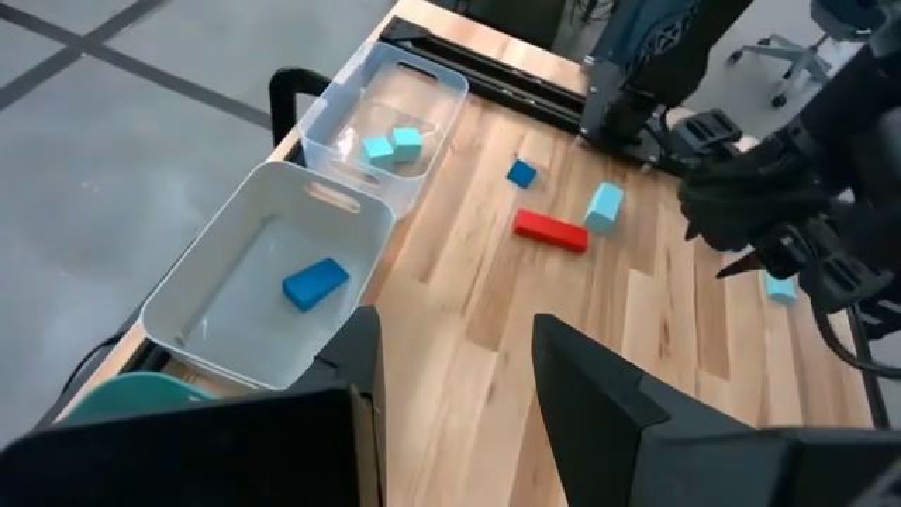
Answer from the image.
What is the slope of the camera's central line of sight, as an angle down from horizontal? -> 55 degrees.
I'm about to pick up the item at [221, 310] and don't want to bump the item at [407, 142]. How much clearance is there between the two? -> 100 mm.
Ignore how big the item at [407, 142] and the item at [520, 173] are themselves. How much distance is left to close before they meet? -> 118 mm.
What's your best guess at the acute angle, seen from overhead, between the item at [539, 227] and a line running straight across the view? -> 12 degrees.
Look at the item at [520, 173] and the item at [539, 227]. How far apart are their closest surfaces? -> 50 mm.
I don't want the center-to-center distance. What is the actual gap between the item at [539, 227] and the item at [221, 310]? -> 160 mm.
